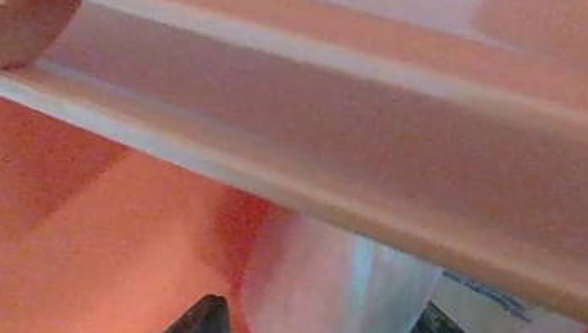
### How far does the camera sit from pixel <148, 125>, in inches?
2.8 in

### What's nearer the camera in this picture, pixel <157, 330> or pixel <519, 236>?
pixel <519, 236>

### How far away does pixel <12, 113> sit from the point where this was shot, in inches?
5.0 in

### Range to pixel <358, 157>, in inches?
2.6 in

